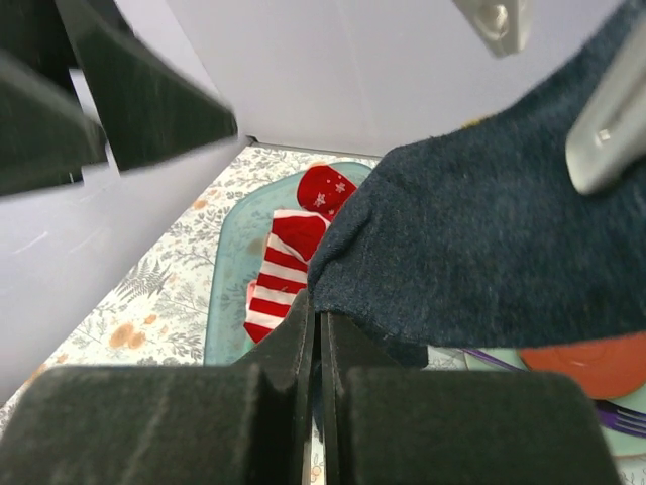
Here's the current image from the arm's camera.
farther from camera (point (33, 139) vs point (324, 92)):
point (324, 92)
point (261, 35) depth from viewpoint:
0.688 metres
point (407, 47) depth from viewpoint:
0.554 metres
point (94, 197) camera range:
0.720 metres
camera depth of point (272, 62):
0.722 metres
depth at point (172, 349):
0.594 metres
